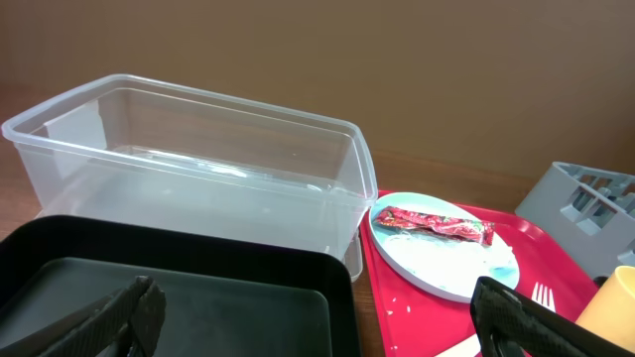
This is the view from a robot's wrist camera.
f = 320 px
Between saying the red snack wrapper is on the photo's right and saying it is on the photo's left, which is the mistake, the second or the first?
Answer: The second
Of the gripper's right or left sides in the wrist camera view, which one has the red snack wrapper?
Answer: Right
